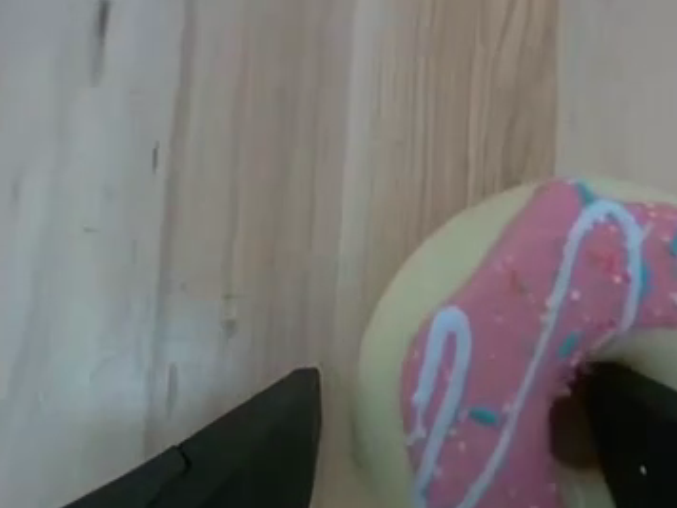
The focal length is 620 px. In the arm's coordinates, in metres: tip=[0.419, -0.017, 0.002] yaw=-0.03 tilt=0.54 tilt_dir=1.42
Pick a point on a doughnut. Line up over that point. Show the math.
Doughnut: at (632, 297)
Spot straight below the gripper: (464, 392)
Gap right in the image ≈ 0.024 m
Gap up in the image ≈ 0.014 m
Image right, in the arm's axes = (cos(yaw), sin(yaw)) = (cos(-0.03), sin(-0.03)) = (1.000, -0.030)
Image up, in the arm's axes = (-sin(yaw), cos(yaw)) = (0.030, 1.000)
Move = gap right · image right + gap up · image up = 0.024 · (1.000, -0.030) + 0.014 · (0.030, 1.000) = (0.024, 0.013) m
Target = tip + move = (0.419, -0.017) + (0.024, 0.013) = (0.443, -0.004) m
Length of the move = √(0.024² + 0.013²) = 0.027 m
Lined up before moving (within 0.02 m)? 0.027 ≥ 0.02, so no
